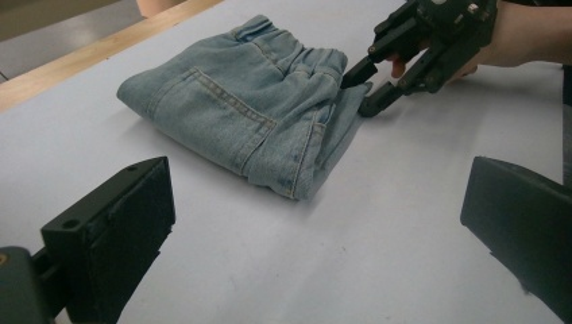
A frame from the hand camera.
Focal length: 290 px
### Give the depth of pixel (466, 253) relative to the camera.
203 mm.

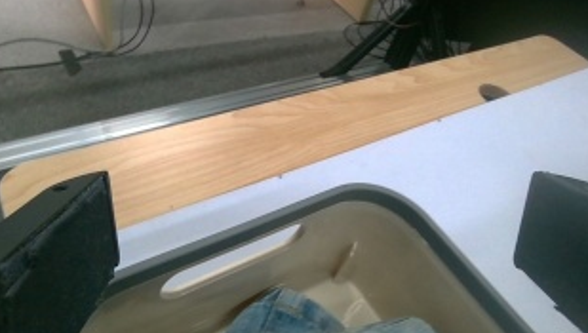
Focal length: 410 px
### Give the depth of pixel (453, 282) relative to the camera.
218 mm.

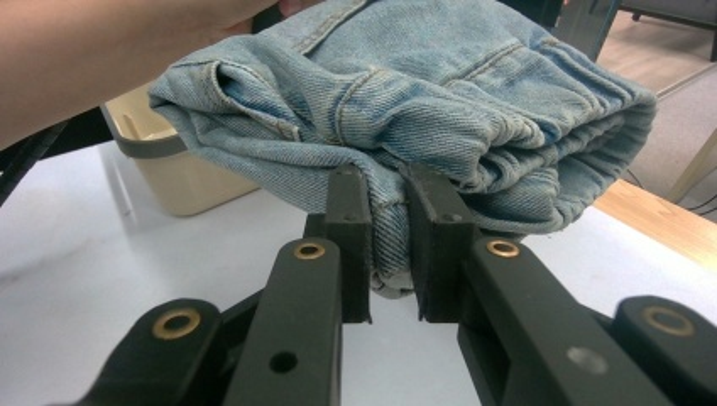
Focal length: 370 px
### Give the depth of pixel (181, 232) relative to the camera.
337 mm.

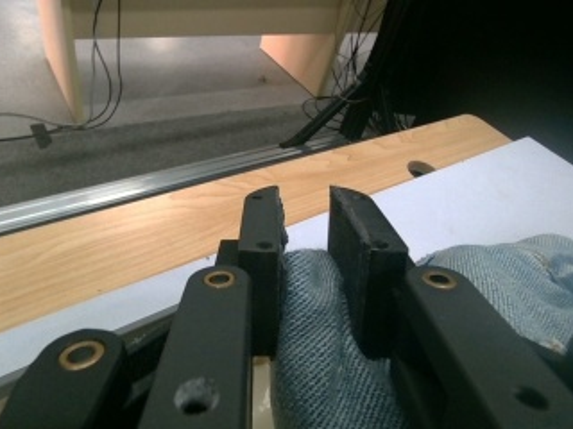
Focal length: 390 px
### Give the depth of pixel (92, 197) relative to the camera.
1176 mm.

